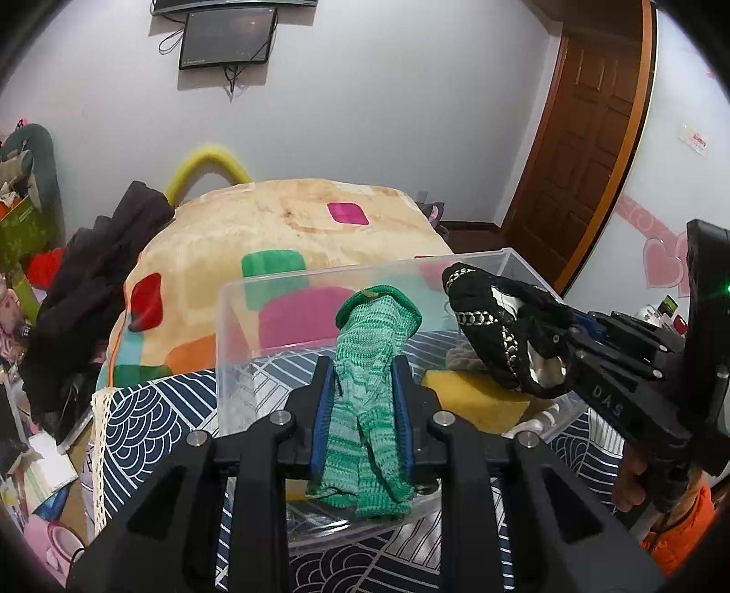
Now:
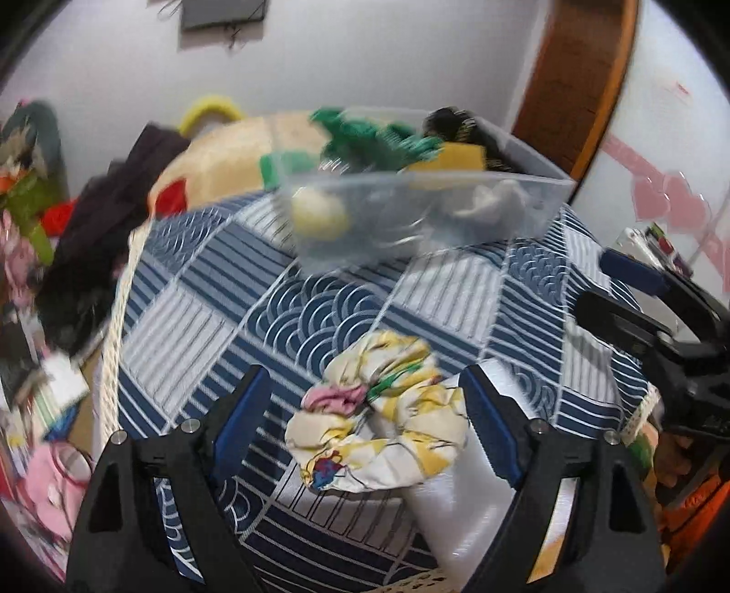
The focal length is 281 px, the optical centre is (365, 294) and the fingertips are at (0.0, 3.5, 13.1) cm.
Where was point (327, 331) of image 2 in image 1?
[312, 585]
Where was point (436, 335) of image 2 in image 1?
[425, 579]
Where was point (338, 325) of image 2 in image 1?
[325, 580]
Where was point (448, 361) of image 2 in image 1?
out of view
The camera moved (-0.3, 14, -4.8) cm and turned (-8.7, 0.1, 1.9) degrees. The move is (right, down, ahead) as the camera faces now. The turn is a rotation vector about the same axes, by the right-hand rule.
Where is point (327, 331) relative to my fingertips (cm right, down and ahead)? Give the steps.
In image 1: (312, 585)
Lens distortion: too large to triangulate
Depth by eye ≈ 17.2 cm
Right of the camera = (x - centre x) * depth / focal length = (327 - 365) * 17.2 / 281 = -2.3 cm
Down from the camera = (y - centre y) * depth / focal length = (331 - 294) * 17.2 / 281 = 2.3 cm
From the fingertips = (right, down, depth) - fingertips = (-2.3, 2.3, 17.2) - (0.0, 3.5, 13.1) = (-2.3, -1.2, 4.1) cm
Would the fingertips close on that exact spot? no
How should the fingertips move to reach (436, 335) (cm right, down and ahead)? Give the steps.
In image 1: (425, 579)
Lens distortion: too large to triangulate
Depth by eye ≈ 17.9 cm
Right of the camera = (x - centre x) * depth / focal length = (436 - 365) * 17.9 / 281 = 4.5 cm
Down from the camera = (y - centre y) * depth / focal length = (335 - 294) * 17.9 / 281 = 2.6 cm
From the fingertips = (right, down, depth) - fingertips = (4.5, 2.6, 17.9) - (0.0, 3.5, 13.1) = (4.5, -0.9, 4.8) cm
Would the fingertips close on that exact spot? no
